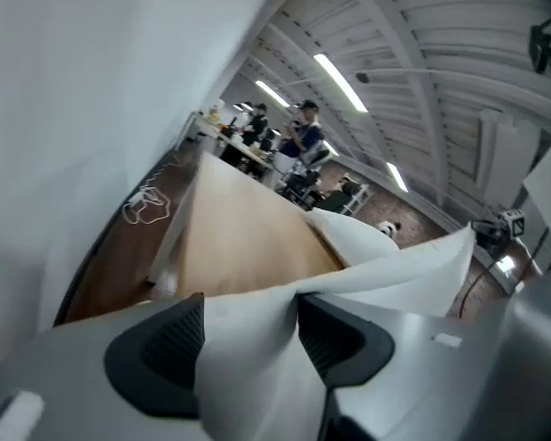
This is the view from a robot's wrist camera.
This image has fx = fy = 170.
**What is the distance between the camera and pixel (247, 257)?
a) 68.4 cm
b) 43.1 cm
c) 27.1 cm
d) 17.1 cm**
c) 27.1 cm

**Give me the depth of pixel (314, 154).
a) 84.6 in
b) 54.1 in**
a) 84.6 in

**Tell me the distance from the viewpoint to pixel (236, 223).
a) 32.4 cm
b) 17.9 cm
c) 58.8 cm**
a) 32.4 cm

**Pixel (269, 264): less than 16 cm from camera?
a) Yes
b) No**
b) No

